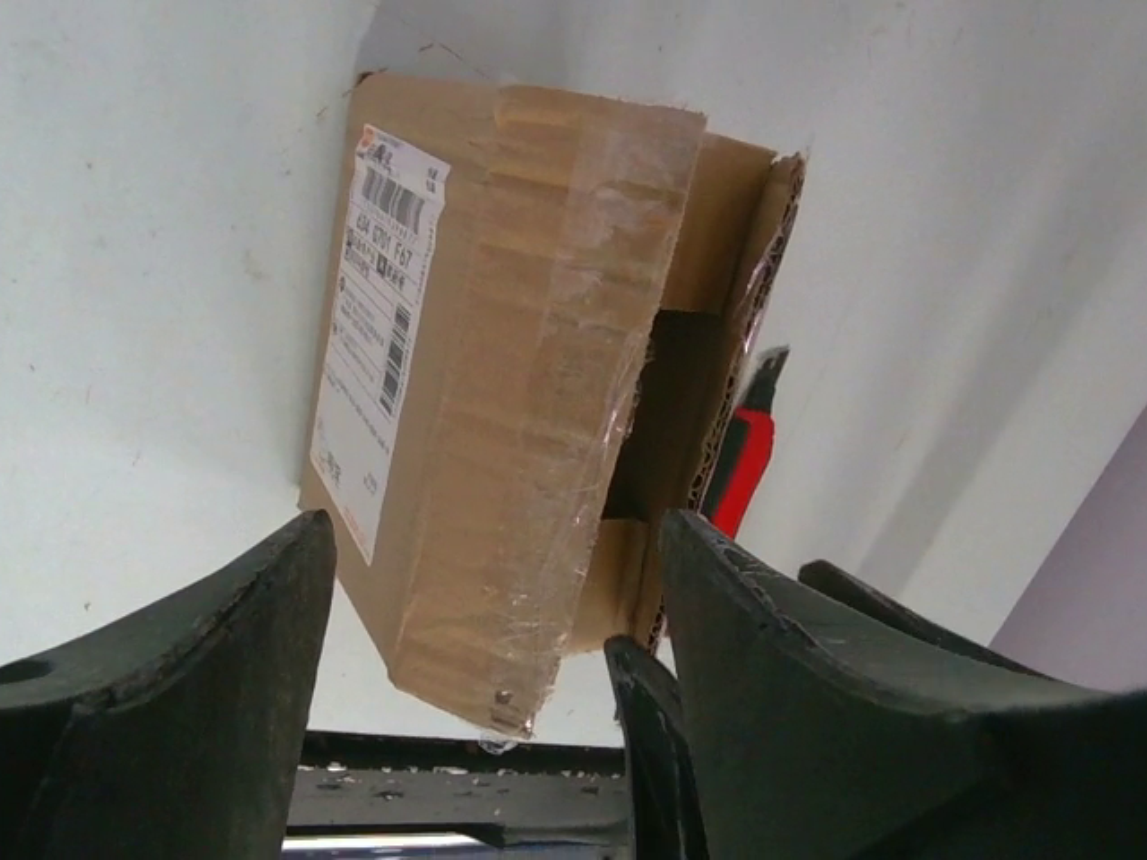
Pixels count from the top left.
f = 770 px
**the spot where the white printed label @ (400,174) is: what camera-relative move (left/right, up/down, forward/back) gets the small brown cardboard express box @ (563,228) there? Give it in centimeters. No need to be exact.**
Left by 4 cm, then up by 3 cm, then forward by 4 cm

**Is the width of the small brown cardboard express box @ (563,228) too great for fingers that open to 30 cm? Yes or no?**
No

